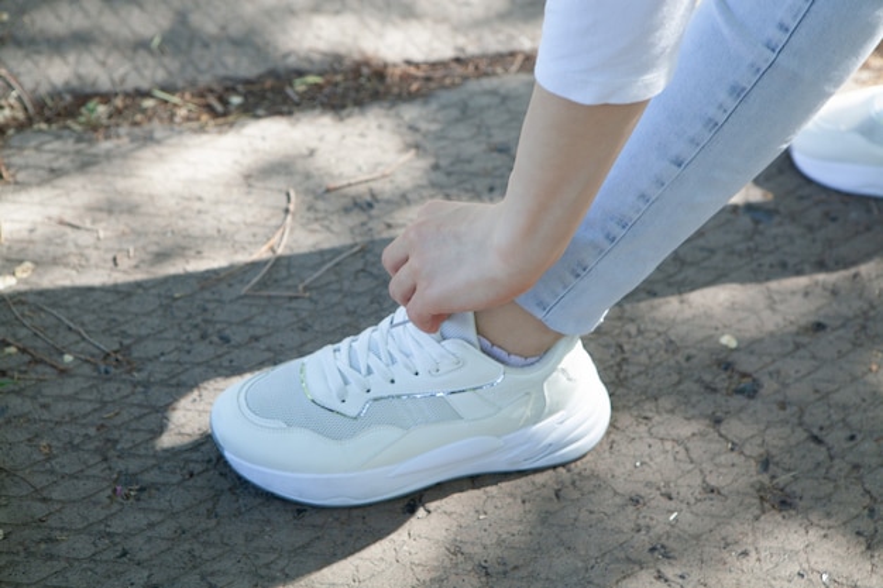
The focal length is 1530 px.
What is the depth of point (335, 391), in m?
1.019
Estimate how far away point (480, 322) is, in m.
0.986
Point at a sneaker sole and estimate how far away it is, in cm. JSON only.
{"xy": [447, 460], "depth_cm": 102.3}
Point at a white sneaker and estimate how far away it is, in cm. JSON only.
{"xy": [406, 413], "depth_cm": 101.4}
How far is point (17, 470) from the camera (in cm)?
104.3
